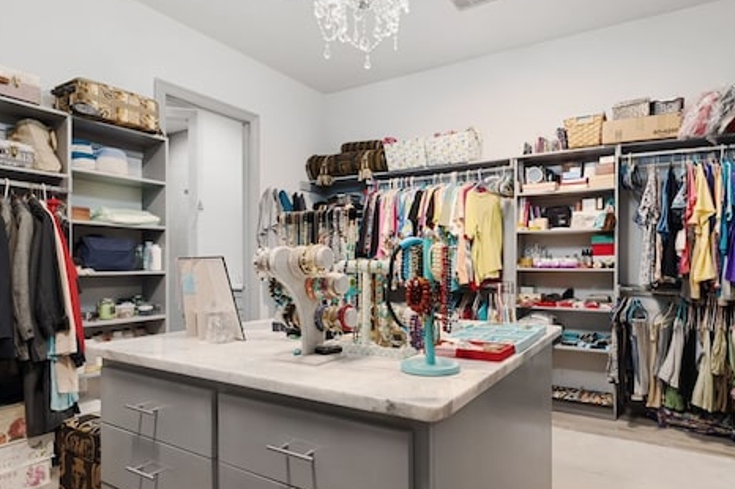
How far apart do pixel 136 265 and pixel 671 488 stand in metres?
3.58

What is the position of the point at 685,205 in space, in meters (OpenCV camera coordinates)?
(2.21, -0.27, 3.12)

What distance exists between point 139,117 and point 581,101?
3436 millimetres

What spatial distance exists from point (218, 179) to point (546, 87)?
11.1ft

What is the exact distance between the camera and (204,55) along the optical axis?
4.11 m

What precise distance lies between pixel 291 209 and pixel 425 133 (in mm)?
1569

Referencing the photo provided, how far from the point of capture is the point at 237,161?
16.6 feet

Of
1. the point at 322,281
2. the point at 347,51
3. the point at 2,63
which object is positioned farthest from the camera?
the point at 347,51

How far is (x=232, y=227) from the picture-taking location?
16.5ft

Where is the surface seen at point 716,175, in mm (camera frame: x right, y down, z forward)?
(2359, -461, 3024)

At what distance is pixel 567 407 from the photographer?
3.70 metres

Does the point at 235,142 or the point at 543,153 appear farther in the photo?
the point at 235,142

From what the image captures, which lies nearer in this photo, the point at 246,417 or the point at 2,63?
the point at 246,417

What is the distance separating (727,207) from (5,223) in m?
4.29

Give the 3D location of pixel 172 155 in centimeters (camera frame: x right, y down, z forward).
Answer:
(-207, -95, 516)

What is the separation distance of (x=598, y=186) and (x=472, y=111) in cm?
147

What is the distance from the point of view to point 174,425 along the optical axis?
136cm

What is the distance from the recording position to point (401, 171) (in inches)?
177

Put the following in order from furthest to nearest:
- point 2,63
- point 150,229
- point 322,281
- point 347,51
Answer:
point 347,51, point 150,229, point 2,63, point 322,281

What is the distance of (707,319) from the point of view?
3.11 meters

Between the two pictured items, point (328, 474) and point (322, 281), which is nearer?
point (328, 474)

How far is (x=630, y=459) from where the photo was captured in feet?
8.91

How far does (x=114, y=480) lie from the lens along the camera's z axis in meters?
1.54
